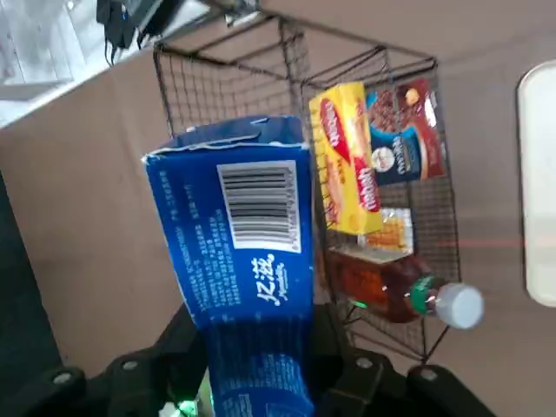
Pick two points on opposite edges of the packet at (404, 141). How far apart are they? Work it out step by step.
Physical size ≈ 15.5 cm
Endpoints: (397, 85), (410, 179)
Apparent size = √((410 − 397)² + (179 − 85)²) = 95 px
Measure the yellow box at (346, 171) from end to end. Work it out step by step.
Physical size ≈ 19.5 cm
Endpoints: (335, 87), (355, 234)
Apparent size = √((355 − 335)² + (234 − 87)²) = 148 px
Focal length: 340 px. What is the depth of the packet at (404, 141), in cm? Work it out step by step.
Distance from the camera = focal length × physical size / apparent size = 340 × 15.5 / 95 = 55.5 cm
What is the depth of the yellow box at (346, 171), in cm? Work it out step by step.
Distance from the camera = focal length × physical size / apparent size = 340 × 19.5 / 148 = 44.8 cm
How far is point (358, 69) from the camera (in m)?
0.616
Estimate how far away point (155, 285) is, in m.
1.018
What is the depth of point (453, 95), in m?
0.554
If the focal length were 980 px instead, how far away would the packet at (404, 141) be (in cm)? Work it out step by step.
Distance from the camera = focal length × physical size / apparent size = 980 × 15.5 / 95 = 159.9 cm
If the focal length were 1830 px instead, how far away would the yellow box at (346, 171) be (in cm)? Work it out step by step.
Distance from the camera = focal length × physical size / apparent size = 1830 × 19.5 / 148 = 241.1 cm
